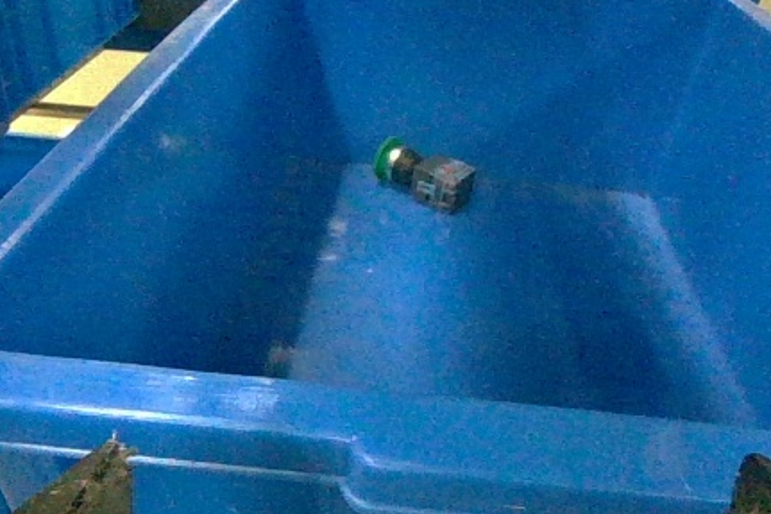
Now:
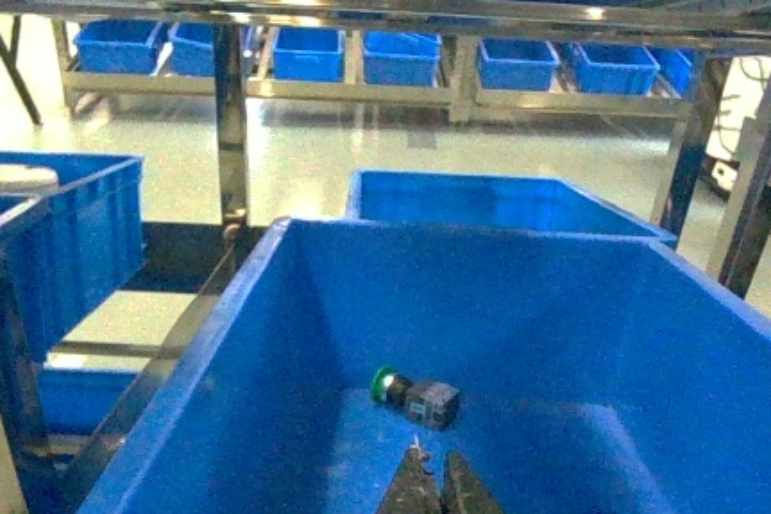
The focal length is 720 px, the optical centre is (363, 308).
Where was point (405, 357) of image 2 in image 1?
[416, 127]
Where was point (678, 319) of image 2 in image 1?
[751, 89]
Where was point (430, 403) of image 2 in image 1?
[440, 183]
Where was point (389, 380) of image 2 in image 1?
[395, 154]
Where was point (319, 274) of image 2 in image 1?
[316, 22]
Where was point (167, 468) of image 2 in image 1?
[60, 236]
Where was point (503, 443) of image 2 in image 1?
[520, 232]
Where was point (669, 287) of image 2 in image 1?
[746, 48]
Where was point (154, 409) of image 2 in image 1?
[50, 159]
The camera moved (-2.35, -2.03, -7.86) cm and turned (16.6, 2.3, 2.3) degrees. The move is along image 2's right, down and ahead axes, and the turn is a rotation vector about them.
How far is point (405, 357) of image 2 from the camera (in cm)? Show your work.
Match in image 1: (416, 127)
Lens distortion: small
With the camera's turn undone = (416, 127) rotated by (-16.6, -2.3, -2.3) degrees = (383, 338)
Shift in x = 383 - 405 = -22 px
Pixels from centre = 383 - 363 = 20 px
Depth = (focal length · move right - pixels from centre · move ahead) / shift = (720 · (-2.35) - 20 · (-7.86)) / (-22) = (-1692 - (-157.2)) / (-22) = -1534.8 / (-22) = 69.8 cm
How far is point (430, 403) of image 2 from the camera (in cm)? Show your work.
Match in image 1: (440, 183)
Lens distortion: small
With the camera's turn undone = (440, 183) rotated by (-16.6, -2.3, -2.3) degrees = (409, 391)
Shift in x = 409 - 430 = -21 px
Pixels from centre = 409 - 363 = 46 px
Depth = (focal length · move right - pixels from centre · move ahead) / shift = (720 · (-2.35) - 46 · (-7.86)) / (-21) = (-1692 - (-361.56)) / (-21) = -1330.44 / (-21) = 63.4 cm
